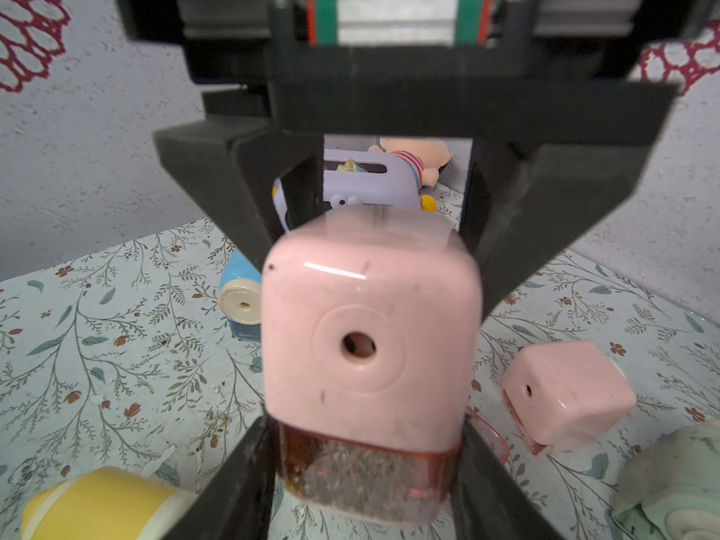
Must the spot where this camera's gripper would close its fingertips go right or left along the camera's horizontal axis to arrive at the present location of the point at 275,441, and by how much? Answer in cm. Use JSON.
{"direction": "left", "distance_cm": 2.4}

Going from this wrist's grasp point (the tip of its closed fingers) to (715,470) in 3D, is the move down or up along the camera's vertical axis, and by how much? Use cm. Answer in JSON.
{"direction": "down", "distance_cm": 5.8}

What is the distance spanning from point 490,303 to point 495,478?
0.039 meters

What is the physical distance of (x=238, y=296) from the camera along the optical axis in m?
0.267

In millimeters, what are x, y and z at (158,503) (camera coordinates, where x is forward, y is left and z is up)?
(149, 98, -106)

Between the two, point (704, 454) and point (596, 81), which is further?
point (704, 454)

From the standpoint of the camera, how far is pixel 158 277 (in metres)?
0.375

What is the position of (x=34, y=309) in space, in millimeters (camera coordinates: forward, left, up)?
(330, 354, -40)

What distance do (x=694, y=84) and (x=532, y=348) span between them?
14.85 inches

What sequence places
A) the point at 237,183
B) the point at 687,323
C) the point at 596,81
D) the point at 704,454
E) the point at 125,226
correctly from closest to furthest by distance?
the point at 596,81, the point at 237,183, the point at 704,454, the point at 687,323, the point at 125,226

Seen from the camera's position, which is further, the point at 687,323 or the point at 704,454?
the point at 687,323

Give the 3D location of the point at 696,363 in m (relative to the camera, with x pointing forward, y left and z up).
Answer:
(0.329, -0.368, -0.095)

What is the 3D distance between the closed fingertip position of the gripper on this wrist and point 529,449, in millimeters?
234

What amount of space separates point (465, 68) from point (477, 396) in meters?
0.295

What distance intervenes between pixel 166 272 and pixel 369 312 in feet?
1.317

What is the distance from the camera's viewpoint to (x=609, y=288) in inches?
16.11

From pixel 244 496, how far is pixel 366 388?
0.127 feet

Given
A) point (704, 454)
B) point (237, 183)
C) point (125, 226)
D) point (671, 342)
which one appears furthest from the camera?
point (125, 226)

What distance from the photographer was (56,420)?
25.2cm

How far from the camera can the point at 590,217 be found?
0.060m

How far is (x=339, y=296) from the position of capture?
0.066 meters

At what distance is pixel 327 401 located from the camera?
74 mm

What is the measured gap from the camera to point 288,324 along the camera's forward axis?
71mm

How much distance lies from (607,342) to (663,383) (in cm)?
5.5

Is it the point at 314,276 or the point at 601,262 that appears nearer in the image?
the point at 314,276

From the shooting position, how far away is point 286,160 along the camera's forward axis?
0.088m

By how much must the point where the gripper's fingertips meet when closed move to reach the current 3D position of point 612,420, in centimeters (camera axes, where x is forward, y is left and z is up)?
(12.4, -18.3, -5.2)
